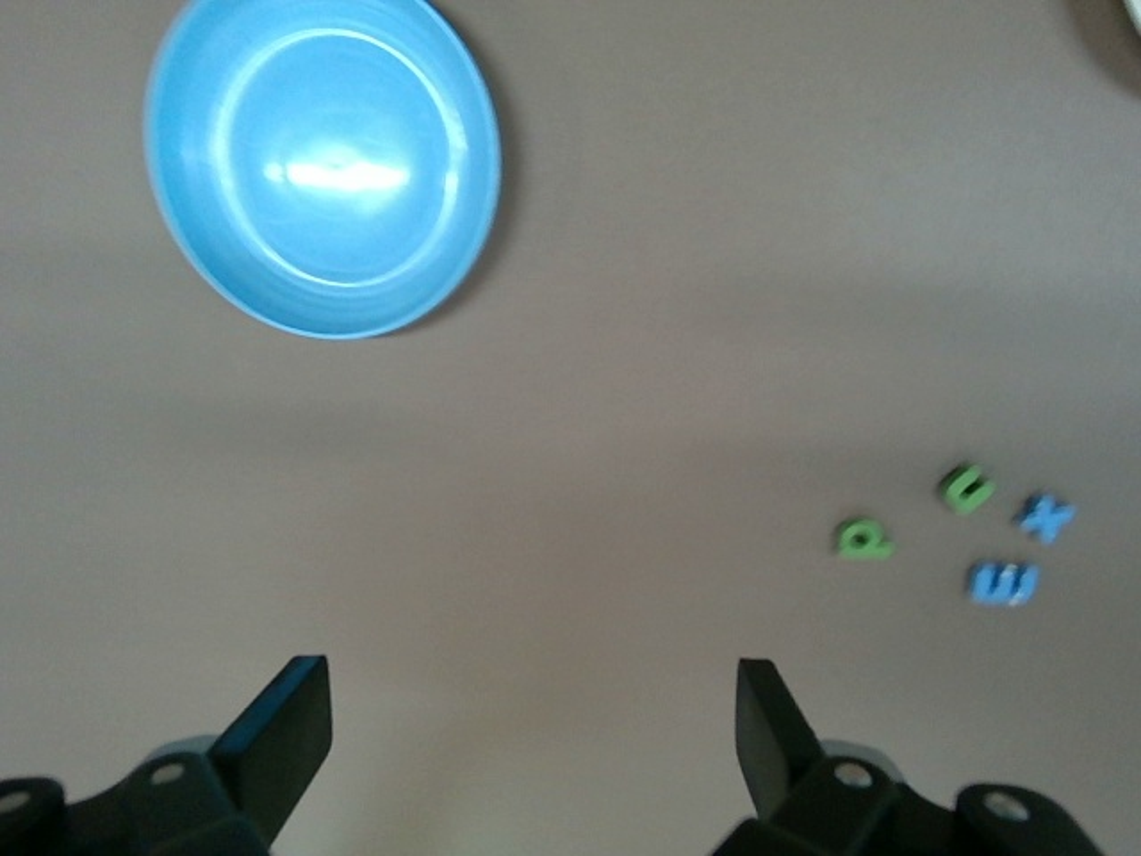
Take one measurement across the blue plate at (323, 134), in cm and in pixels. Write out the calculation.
Real size ≈ 19.9 cm
Opposite edges: (148, 169), (500, 169)
Apparent size = 500 - 148 = 352 px
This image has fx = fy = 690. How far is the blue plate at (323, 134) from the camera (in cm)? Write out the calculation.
Distance = focal length * real size / apparent size = 690 * 19.9 / 352 = 39.0 cm
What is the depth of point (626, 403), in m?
0.433
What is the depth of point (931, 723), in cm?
48.2
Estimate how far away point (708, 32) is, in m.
0.373
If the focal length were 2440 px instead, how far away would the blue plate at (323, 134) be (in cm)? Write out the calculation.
Distance = focal length * real size / apparent size = 2440 * 19.9 / 352 = 137.9 cm
